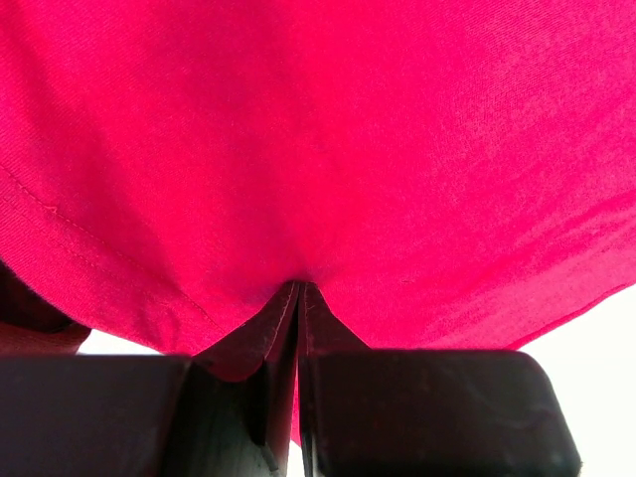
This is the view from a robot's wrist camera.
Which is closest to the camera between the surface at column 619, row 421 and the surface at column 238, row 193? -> The surface at column 238, row 193, by the look of it.
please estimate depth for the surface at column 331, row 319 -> 101 millimetres or so.
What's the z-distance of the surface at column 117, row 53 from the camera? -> That's 93 millimetres.
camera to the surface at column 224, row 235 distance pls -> Roughly 126 millimetres.
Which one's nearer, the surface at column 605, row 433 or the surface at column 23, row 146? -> The surface at column 23, row 146 sits closer.
